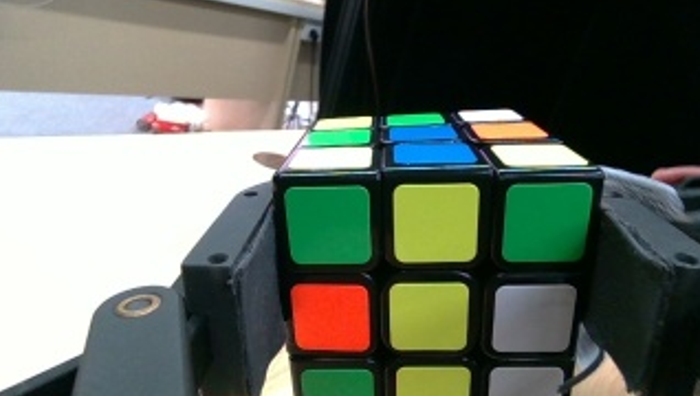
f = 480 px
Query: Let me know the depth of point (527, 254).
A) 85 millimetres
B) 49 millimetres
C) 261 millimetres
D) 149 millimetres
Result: A
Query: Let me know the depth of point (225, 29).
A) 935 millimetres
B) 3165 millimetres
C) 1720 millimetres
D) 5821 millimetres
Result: C
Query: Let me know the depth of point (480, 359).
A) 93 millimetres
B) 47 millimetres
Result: A
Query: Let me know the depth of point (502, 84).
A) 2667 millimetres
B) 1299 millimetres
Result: B
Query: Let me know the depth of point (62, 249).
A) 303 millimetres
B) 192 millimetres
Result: A
